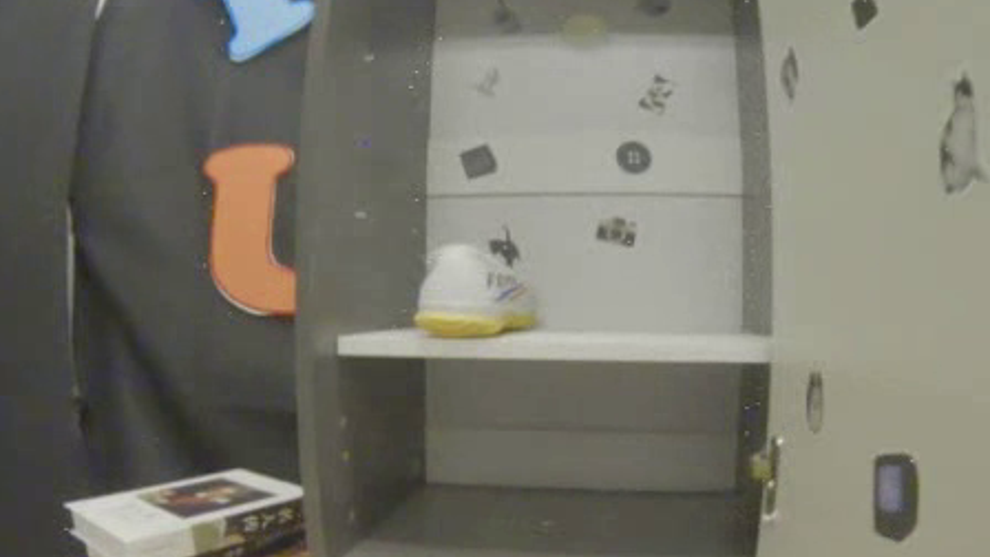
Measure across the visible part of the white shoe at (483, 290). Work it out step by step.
Real span: about 9.1 cm
Edge pixels: (420, 290), (531, 290)
Apparent span = 531 - 420 = 111 px
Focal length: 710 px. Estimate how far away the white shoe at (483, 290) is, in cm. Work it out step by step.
Distance from the camera = focal length * real span / apparent span = 710 * 9.1 / 111 = 58.2 cm
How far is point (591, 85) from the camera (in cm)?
76.2
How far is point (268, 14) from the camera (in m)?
0.988
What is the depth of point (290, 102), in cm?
98.8
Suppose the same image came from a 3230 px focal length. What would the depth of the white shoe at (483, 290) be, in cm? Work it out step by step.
Distance from the camera = focal length * real span / apparent span = 3230 * 9.1 / 111 = 264.8 cm
